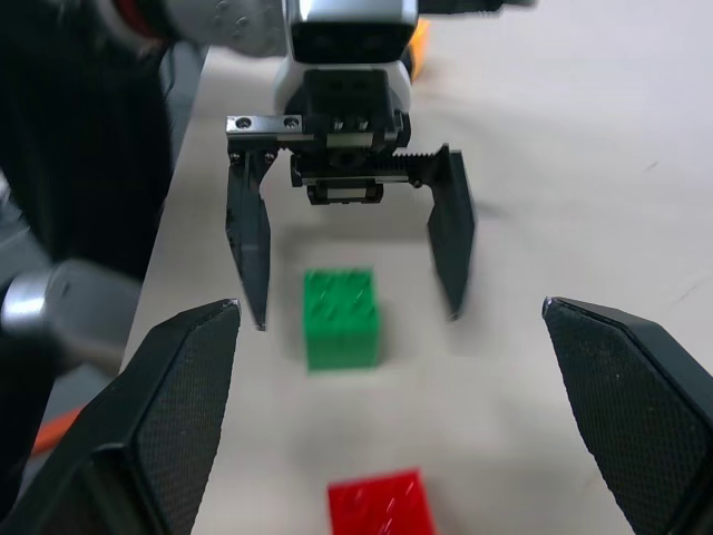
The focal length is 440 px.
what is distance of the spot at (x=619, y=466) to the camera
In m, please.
approx. 0.074 m
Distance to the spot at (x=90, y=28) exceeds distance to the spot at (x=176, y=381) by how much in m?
approx. 0.193 m
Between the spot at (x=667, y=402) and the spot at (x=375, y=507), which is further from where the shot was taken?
the spot at (x=375, y=507)
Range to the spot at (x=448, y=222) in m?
approx. 0.203 m
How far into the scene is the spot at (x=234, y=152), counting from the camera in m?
approx. 0.187 m
